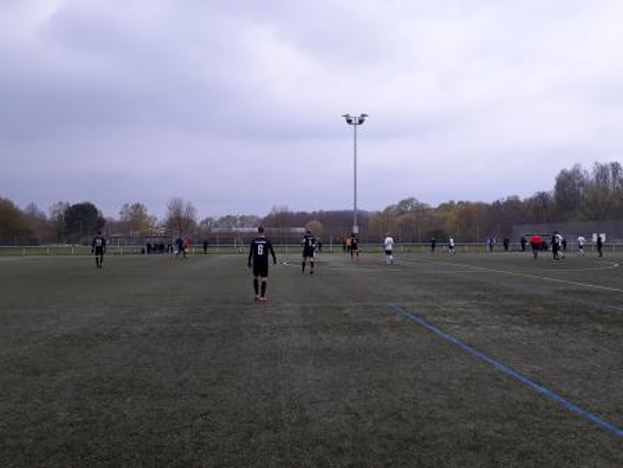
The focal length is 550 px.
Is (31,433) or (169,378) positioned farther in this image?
(169,378)

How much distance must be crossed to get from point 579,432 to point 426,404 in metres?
1.37

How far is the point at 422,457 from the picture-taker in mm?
4025

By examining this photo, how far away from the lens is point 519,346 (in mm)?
7906

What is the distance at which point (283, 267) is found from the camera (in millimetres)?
29365

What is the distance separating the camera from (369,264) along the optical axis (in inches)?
1236

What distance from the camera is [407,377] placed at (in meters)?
6.31

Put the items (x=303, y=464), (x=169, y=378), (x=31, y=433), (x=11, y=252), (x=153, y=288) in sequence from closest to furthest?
1. (x=303, y=464)
2. (x=31, y=433)
3. (x=169, y=378)
4. (x=153, y=288)
5. (x=11, y=252)

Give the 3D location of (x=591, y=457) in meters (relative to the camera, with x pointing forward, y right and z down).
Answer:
(3.94, 2.06, 1.64)

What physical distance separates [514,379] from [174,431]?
146 inches

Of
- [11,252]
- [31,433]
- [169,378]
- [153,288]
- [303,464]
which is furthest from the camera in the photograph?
[11,252]

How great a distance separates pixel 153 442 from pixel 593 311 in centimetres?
982

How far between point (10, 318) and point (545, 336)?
32.8 ft

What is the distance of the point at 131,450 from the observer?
168 inches

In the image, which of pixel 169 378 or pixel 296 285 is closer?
pixel 169 378

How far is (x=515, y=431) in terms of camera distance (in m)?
4.50

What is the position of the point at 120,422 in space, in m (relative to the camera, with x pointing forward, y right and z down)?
(4.92, -1.67, 1.65)

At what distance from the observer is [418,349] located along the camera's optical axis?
7.78 meters

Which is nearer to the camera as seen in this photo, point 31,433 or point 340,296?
point 31,433

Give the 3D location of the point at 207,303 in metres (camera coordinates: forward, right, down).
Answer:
(13.48, -2.50, 1.68)

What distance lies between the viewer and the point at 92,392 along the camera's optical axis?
5900 millimetres

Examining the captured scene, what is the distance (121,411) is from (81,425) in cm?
42

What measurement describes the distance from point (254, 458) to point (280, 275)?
18830 millimetres
